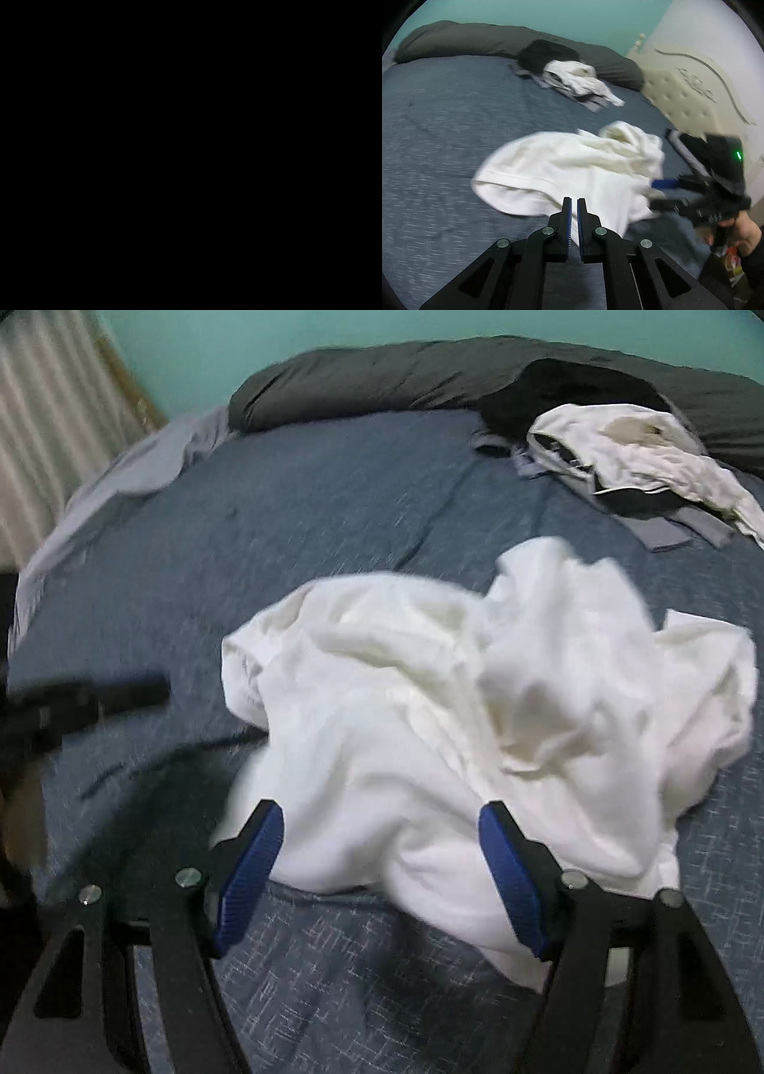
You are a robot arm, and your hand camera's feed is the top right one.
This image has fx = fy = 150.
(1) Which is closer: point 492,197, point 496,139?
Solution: point 492,197
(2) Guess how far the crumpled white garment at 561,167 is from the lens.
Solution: about 22.4 centimetres
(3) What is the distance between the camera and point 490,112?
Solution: about 27.9 centimetres
